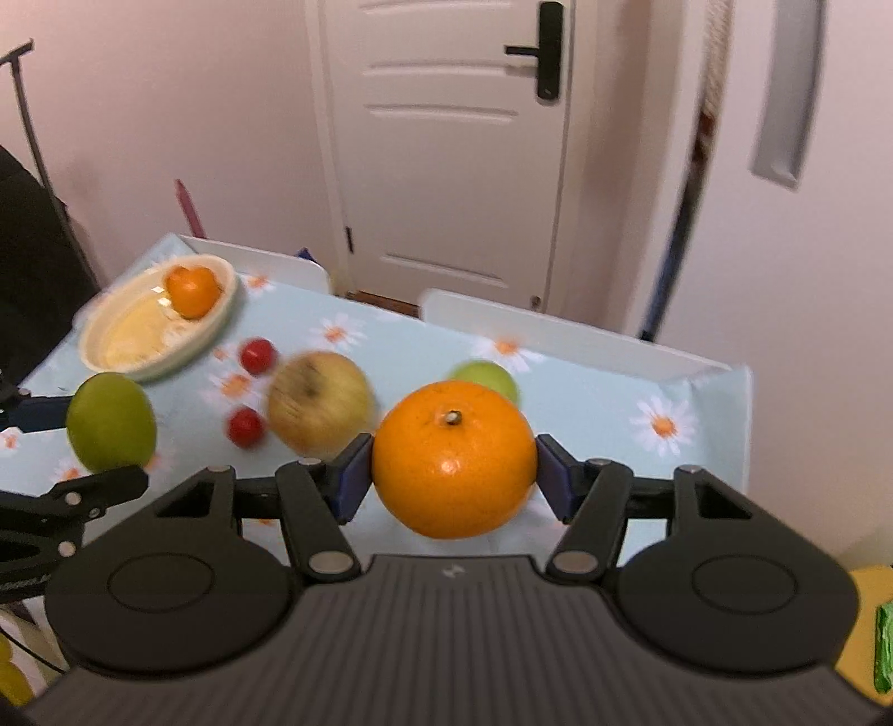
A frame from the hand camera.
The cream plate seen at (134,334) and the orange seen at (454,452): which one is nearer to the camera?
The orange
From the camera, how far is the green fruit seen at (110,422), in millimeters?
Roughly 143 mm
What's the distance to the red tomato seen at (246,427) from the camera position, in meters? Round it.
Roughly 0.27 m
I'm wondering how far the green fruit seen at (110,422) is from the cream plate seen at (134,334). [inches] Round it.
Roughly 12 in
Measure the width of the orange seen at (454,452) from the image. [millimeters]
Roughly 52 mm
